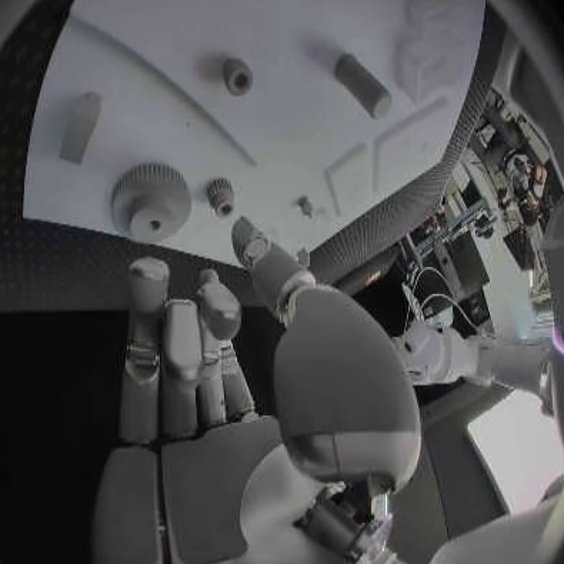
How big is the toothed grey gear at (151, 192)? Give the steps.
Real span ≈ 4.9 cm
Opposite edges: (151, 163), (151, 243)
Span in the image = 243 − 163 = 80 px
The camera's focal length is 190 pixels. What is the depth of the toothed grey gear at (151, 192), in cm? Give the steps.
Depth = focal length × real span / span in the image = 190 × 4.9 / 80 = 11.6 cm
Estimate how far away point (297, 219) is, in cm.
24.4
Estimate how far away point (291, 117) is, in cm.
11.2
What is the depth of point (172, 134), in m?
0.095
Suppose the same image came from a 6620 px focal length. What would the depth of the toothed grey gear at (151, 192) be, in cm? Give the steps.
Depth = focal length × real span / span in the image = 6620 × 4.9 / 80 = 405.5 cm
